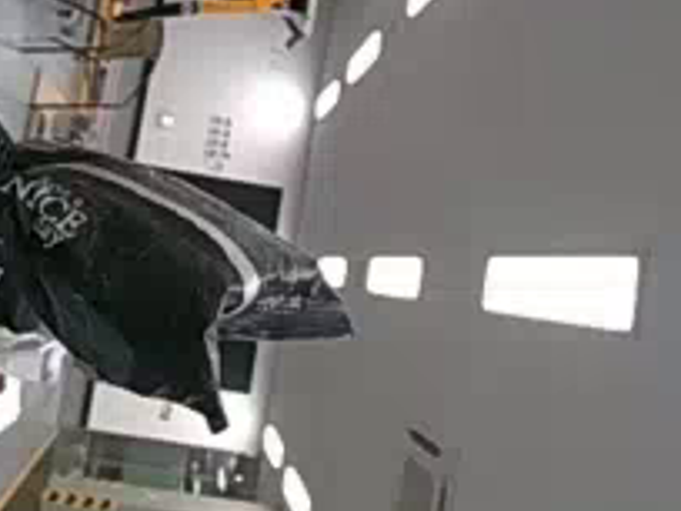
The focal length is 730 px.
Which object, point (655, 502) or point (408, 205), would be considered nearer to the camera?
point (655, 502)

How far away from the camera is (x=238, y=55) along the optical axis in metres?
8.560

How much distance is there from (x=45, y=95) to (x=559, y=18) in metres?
3.094

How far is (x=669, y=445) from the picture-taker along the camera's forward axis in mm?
2469

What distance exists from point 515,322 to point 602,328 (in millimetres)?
668

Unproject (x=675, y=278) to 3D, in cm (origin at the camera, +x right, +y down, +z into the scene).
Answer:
(108.6, 7.0, 253.5)

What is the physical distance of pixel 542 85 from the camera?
11.810 feet

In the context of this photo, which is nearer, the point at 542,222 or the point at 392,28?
the point at 542,222

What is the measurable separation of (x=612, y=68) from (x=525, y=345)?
125.4 centimetres

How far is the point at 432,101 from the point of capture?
5.115 m

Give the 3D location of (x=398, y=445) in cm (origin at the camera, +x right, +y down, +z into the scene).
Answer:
(34.8, 119.8, 475.3)

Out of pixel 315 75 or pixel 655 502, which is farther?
pixel 315 75

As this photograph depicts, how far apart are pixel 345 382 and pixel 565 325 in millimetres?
3260

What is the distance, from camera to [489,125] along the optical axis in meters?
4.158

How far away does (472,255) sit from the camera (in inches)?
161.50

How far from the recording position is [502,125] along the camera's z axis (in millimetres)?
3968

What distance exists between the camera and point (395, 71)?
6085 mm

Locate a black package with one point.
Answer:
(138,265)
